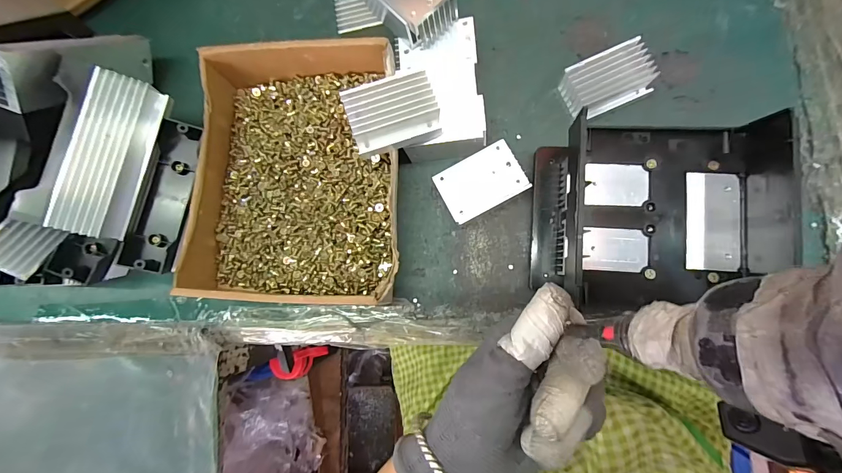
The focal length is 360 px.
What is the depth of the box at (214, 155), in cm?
31.6
